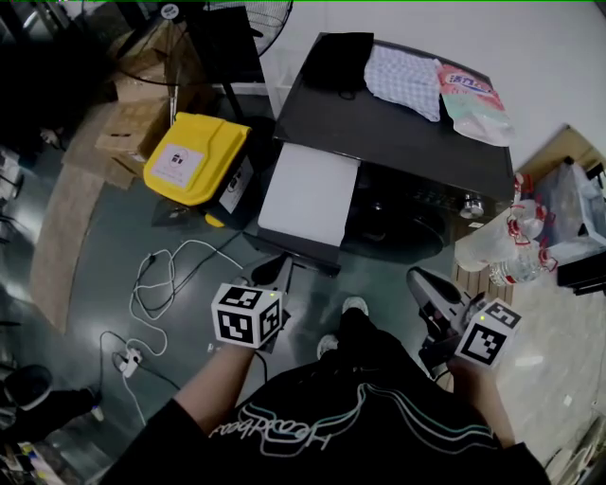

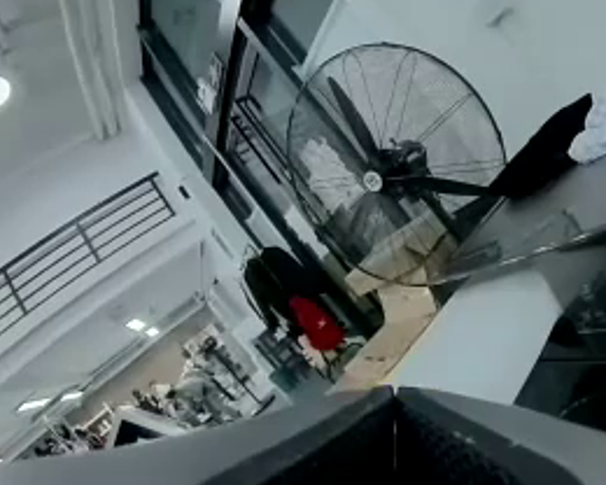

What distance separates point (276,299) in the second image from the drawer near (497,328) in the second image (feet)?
about 10.9 feet

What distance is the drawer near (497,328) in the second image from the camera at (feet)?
about 1.0 feet

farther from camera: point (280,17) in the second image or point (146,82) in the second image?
point (146,82) in the second image

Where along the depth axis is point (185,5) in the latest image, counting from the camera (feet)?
about 10.4 feet

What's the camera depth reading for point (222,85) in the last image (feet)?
about 9.6 feet

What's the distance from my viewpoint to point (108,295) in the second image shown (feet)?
about 16.9 feet

